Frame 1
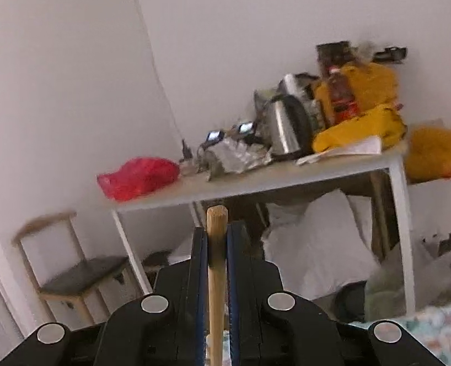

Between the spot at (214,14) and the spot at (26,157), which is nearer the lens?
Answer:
the spot at (26,157)
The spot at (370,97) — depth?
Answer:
4.8 feet
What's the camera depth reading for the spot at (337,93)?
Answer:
4.1 feet
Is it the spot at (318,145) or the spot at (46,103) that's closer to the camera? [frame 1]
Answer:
the spot at (318,145)
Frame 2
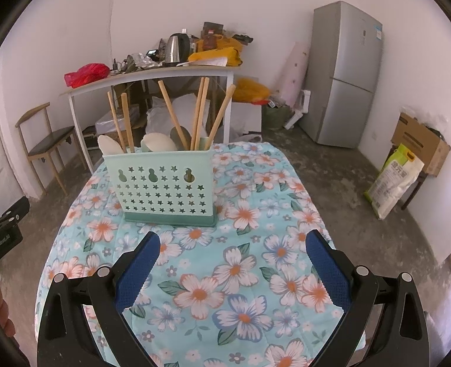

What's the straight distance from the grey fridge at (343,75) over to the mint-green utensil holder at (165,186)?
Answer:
5.9 feet
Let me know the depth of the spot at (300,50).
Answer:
4.9 feet
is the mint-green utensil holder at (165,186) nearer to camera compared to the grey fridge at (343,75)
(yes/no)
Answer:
yes
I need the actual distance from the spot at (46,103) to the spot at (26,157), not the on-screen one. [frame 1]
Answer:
1.2 feet
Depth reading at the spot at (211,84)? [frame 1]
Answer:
7.7 feet
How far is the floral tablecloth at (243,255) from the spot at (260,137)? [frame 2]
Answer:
3.4 feet
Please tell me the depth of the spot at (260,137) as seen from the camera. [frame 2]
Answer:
3.9 feet
